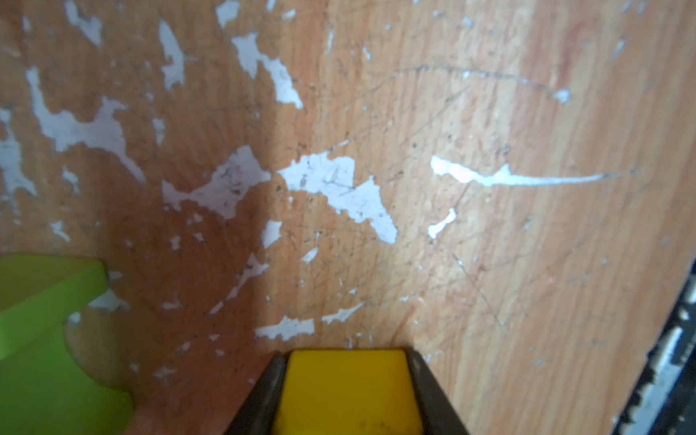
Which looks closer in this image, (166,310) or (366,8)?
(366,8)

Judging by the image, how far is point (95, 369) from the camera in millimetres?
95

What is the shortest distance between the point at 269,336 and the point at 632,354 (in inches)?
4.93

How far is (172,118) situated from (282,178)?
3.3cm

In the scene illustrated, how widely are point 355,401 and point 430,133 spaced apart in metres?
0.072

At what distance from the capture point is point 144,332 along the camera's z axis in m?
0.091

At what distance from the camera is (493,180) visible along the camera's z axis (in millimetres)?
78

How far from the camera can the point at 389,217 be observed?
8.1 centimetres

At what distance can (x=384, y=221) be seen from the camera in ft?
0.266

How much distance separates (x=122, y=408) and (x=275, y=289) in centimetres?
7.0

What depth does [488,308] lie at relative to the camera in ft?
0.294

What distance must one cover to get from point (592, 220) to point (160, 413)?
0.520 ft

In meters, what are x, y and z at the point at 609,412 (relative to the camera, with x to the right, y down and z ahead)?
(0.097, 0.068, 0.103)

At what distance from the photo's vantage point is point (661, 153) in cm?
7.6

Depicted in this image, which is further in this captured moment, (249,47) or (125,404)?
(125,404)

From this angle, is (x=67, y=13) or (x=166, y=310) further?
(x=166, y=310)

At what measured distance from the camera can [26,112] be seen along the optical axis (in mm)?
72

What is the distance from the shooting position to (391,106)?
0.237 feet

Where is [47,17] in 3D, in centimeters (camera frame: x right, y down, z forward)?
(-7.5, -4.7, 6.6)

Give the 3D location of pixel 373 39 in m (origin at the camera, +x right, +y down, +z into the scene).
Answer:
(0.006, -0.042, 0.068)
